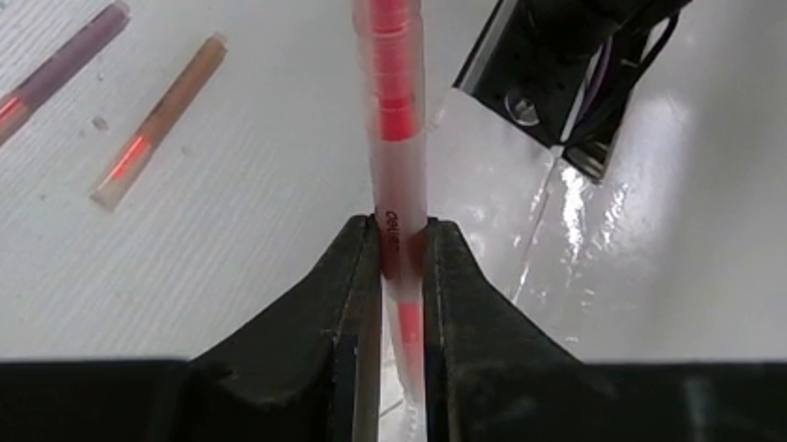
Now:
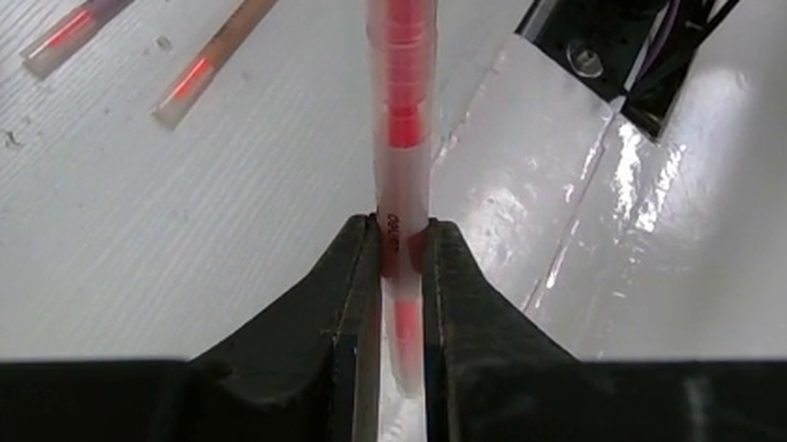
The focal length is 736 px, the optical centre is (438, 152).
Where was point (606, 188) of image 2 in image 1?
[552, 233]
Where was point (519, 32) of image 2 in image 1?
[457, 86]
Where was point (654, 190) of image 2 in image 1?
[600, 230]
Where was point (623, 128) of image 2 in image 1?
[565, 172]
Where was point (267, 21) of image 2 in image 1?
[204, 93]
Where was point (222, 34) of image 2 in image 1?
[158, 110]
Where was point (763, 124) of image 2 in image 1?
[701, 157]
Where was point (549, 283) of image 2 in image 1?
hidden
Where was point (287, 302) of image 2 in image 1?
on the gripper
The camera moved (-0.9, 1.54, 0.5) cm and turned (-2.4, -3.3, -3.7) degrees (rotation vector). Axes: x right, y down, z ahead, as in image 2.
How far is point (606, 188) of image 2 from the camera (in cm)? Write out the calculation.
Match in image 1: (552, 233)
Lens distortion: small
Corrected for the turn = (552, 233) rotated by (2.4, 3.3, 3.7) degrees = (591, 211)
Shift in y = 211 − 188 = 23 px
Pixels from centre = 211 − 152 = 59 px
Depth = (focal length × move down − pixels from centre × move ahead) / shift = (736 × 1.54 − 59 × 0.5) / 23 = (1133.44 − 29.5) / 23 = 1103.94 / 23 = 48.0 cm
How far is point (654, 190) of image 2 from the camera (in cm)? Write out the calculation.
Match in image 1: (600, 230)
Lens distortion: small
Corrected for the turn = (600, 230) rotated by (2.4, 3.3, 3.7) degrees = (640, 212)
Shift in y = 212 − 190 = 22 px
Pixels from centre = 212 − 152 = 60 px
Depth = (focal length × move down − pixels from centre × move ahead) / shift = (736 × 1.54 − 60 × 0.5) / 22 = (1133.44 − 30) / 22 = 1103.44 / 22 = 50.2 cm
